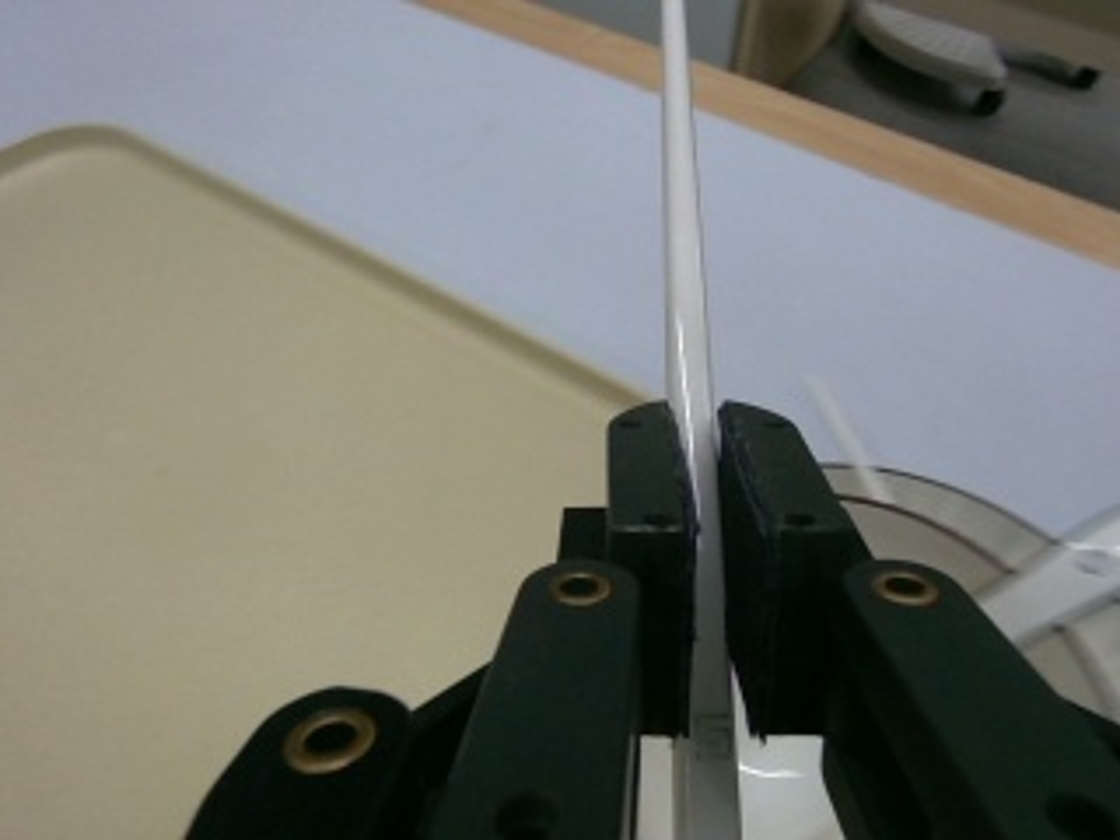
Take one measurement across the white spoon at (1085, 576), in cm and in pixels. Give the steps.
Physical size ≈ 1.7 cm
Endpoints: (1065, 535), (1101, 607)
Apparent size = sqrt((1101 - 1065)^2 + (607 - 535)^2) = 80 px
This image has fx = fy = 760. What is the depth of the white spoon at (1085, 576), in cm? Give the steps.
Distance from the camera = focal length * physical size / apparent size = 760 * 1.7 / 80 = 16.1 cm
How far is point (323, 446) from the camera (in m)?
0.279
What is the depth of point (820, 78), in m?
1.748
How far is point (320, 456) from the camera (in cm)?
27.6
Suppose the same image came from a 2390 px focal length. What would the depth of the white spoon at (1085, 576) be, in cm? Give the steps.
Distance from the camera = focal length * physical size / apparent size = 2390 * 1.7 / 80 = 50.8 cm
